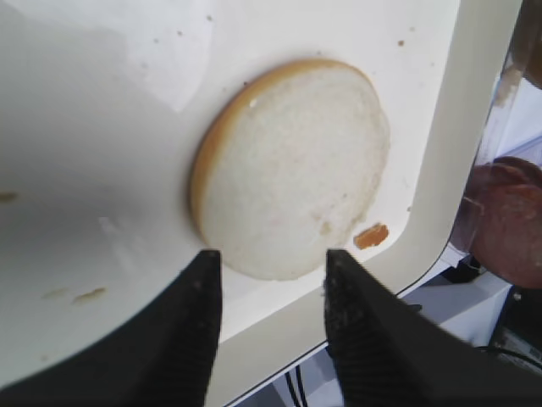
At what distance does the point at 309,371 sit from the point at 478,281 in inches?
8.45

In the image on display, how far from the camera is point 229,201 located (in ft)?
0.50

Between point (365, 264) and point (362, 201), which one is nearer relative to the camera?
point (362, 201)

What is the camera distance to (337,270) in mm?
101

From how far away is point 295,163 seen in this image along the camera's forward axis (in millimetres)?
157

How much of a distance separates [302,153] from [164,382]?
0.352ft

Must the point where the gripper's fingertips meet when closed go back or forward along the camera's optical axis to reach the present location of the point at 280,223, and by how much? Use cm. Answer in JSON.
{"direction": "forward", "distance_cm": 4.6}

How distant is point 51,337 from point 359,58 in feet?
0.51

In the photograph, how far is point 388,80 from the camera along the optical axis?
0.19 metres

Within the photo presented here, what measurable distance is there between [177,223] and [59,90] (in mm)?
63

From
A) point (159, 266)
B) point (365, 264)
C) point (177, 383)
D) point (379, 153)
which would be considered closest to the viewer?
point (177, 383)

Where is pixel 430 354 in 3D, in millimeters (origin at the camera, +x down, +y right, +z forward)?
(27, 25, 66)

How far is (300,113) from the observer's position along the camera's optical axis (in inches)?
5.84

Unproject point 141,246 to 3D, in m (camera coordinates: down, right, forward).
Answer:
(0.022, -0.047, 0.150)

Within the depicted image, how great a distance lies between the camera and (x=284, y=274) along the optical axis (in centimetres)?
18.4

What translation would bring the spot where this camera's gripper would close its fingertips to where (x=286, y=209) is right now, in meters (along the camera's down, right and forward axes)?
(-0.018, 0.005, 0.044)

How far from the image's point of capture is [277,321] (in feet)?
0.72

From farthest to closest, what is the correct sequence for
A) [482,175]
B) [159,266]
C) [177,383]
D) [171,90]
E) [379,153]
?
[482,175]
[379,153]
[159,266]
[171,90]
[177,383]

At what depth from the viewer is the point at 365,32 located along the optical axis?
16.6 centimetres

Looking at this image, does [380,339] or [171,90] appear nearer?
[380,339]

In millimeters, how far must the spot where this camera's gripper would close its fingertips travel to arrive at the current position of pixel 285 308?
113

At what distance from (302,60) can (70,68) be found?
0.08m

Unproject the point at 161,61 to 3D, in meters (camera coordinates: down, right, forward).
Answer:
(-0.036, -0.033, 0.123)

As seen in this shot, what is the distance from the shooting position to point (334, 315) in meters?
0.11

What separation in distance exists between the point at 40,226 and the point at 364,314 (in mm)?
98

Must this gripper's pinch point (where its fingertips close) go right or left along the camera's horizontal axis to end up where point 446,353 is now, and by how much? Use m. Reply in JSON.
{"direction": "right", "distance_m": 0.027}
